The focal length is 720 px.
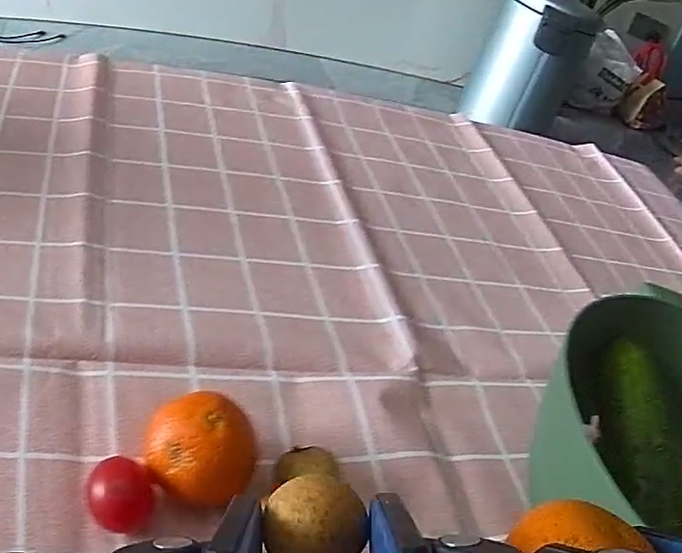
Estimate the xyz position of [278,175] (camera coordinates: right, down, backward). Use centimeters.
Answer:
(-4.3, -7.0, -49.2)

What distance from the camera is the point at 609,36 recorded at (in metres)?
2.172

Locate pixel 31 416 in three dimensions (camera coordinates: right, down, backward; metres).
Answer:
(-0.130, 0.057, -0.278)

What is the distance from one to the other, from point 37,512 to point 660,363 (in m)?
0.325

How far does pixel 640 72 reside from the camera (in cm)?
217.4

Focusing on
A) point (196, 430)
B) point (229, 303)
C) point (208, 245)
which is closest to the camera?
point (196, 430)

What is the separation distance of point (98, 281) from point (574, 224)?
0.401 m

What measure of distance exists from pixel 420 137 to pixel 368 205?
14.7 cm

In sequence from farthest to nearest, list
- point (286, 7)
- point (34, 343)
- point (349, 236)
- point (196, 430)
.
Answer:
point (286, 7), point (349, 236), point (34, 343), point (196, 430)

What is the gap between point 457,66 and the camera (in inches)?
77.32

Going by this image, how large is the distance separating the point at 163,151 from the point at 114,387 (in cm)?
21.3

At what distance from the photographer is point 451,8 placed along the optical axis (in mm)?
1840

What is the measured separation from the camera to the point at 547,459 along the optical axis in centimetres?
28.7

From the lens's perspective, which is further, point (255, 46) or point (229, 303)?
point (255, 46)

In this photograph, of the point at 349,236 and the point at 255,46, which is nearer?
the point at 349,236

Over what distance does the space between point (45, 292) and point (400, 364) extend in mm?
185

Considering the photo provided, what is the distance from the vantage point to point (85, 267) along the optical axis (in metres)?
0.357

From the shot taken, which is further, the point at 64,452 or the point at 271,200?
the point at 271,200

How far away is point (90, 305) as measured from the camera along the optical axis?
0.337 metres

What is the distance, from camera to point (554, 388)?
0.950 feet

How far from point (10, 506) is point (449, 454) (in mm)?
204

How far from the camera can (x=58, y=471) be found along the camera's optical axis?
263 mm

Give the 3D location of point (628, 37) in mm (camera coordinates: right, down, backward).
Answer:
(1017, -867, -2322)
